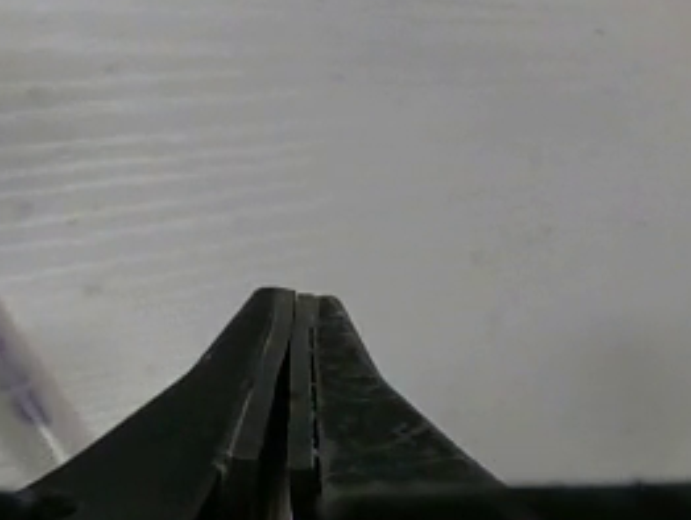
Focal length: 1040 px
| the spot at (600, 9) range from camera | 0.25 m |
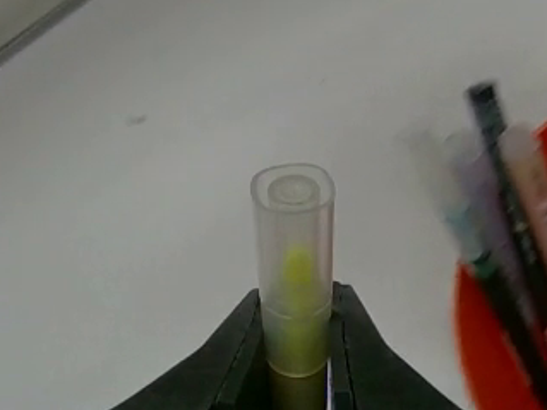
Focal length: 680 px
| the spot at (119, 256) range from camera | 0.45 m |
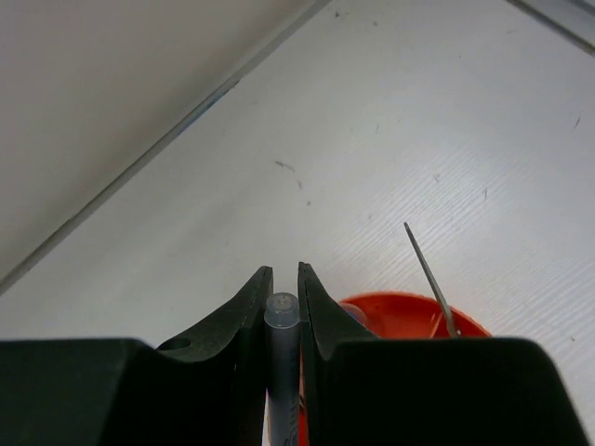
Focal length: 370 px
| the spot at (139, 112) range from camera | 0.40 m |
